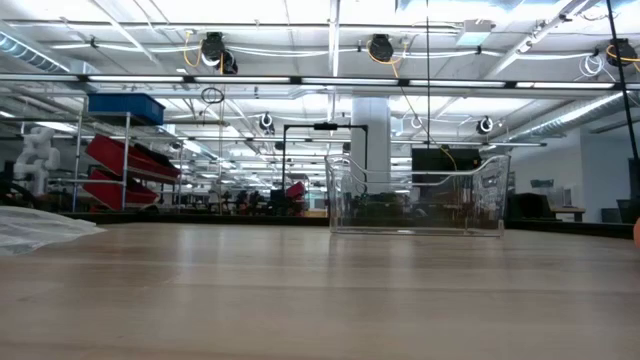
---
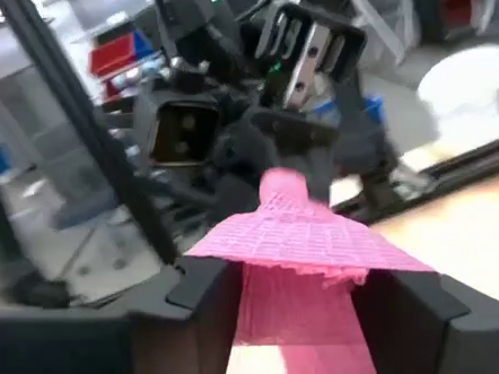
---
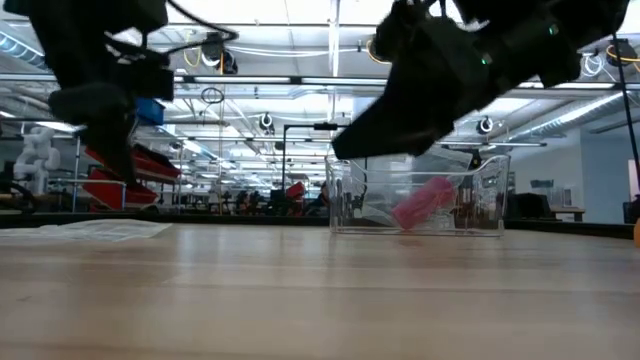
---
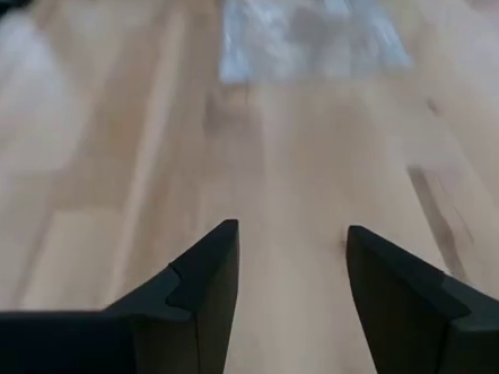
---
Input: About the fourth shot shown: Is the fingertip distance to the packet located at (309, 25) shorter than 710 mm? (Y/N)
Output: Y.
